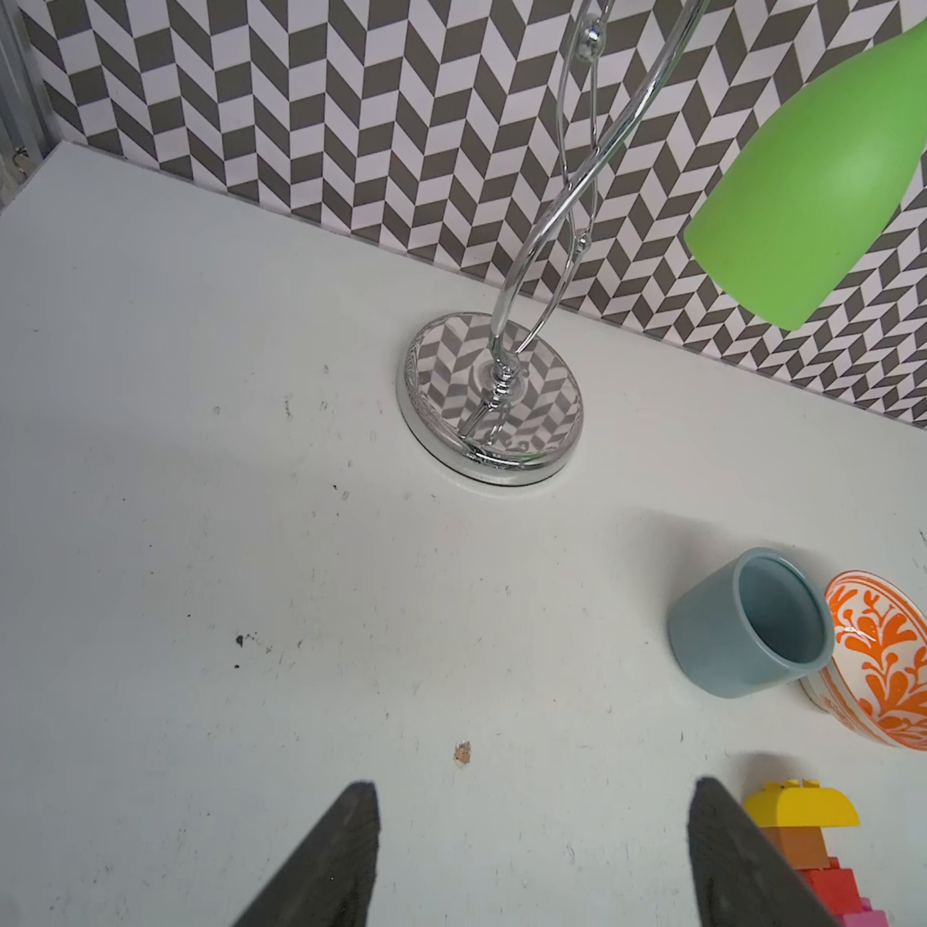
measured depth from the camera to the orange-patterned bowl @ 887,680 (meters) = 0.39
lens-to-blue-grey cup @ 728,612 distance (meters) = 0.31
